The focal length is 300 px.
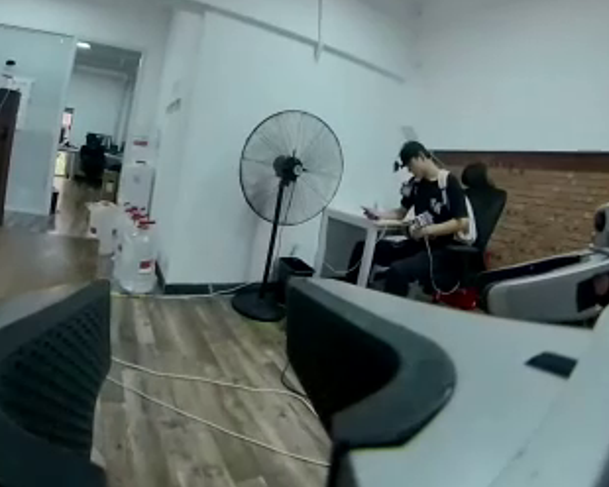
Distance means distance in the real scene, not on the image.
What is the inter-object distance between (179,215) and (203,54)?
3.782ft

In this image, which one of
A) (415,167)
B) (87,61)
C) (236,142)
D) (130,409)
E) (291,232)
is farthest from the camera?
(87,61)

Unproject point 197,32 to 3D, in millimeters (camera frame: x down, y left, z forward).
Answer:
(-1487, 690, 1631)

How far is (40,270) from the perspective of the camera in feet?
1.583

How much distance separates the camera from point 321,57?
2.223 metres

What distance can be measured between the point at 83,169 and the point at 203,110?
11.641 feet

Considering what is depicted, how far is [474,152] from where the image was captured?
2719 mm

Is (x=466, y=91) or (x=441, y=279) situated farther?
(x=466, y=91)

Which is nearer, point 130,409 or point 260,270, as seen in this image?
point 130,409

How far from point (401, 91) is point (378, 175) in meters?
0.976

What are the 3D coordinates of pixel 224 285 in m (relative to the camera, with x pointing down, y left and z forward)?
(0.337, 0.582, 2.270)

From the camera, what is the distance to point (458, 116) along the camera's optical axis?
9.169 ft

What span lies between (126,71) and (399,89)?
12.435ft

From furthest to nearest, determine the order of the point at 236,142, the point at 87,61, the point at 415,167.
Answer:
the point at 87,61
the point at 415,167
the point at 236,142

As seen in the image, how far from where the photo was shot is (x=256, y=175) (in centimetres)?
192.5

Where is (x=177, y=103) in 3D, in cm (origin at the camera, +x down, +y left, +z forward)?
(-111.0, 98.7, 202.9)

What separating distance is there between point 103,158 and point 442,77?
16.029ft

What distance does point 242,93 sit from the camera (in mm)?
1884

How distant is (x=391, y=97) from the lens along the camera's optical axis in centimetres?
289.1

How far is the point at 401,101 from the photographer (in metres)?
3.006

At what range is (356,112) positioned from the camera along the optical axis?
2612 millimetres

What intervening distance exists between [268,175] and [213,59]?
0.910 metres
